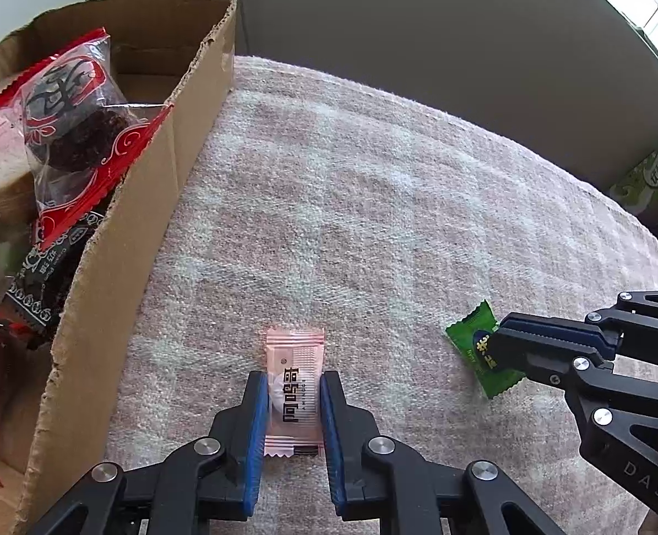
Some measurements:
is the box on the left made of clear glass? no, it's cardboard
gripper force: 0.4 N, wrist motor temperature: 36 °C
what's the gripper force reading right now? the gripper force is 0.4 N.
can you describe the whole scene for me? two black robot grippers are working over a checked, fuzzy cloth, one around a small pale pink packet and the other at a small green one. on the left there's an open cardboard box with several wrapped snacks inside. a plain grey surface fills the background.
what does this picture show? robot grippers handling small wrapped sweets on a checked cloth next to a cardboard box of snacks.
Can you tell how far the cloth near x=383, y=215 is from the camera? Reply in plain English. The camera is 0.171 m from the cloth near x=383, y=215.
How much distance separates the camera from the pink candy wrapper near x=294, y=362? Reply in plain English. Approximately 0.116 m.
